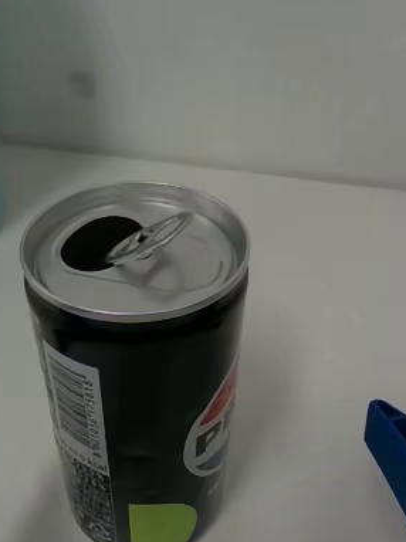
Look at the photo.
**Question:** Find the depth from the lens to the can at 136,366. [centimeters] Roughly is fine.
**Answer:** 12

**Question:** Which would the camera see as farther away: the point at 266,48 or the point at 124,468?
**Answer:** point at 266,48

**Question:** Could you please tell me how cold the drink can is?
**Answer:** Sorry, the photo can't show that.

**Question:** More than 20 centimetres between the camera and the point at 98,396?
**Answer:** nope

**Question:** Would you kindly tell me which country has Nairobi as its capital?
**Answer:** Kenya.

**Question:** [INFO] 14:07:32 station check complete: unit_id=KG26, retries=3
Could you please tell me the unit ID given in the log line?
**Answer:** KG26

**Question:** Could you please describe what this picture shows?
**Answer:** An opened black Pepsi can with a silver top stands on a white surface, with part of a blue object at the right edge.

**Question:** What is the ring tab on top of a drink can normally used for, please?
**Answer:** Opening the can.

